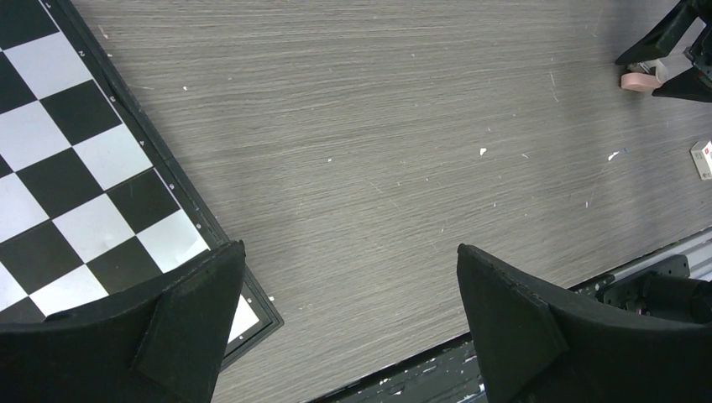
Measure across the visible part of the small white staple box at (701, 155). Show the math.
Physical size ≈ 5.9 cm
Edge pixels: (701, 141), (701, 177)
Size in pixels = 177 − 141 = 36 px
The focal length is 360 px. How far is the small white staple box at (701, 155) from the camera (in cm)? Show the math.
Distance from the camera = focal length × physical size / size in pixels = 360 × 5.9 / 36 = 59.0 cm
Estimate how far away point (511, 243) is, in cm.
42.3
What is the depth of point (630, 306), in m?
0.481
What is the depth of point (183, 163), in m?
0.291
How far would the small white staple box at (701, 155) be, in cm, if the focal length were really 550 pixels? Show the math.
Distance from the camera = focal length × physical size / size in pixels = 550 × 5.9 / 36 = 90.1 cm
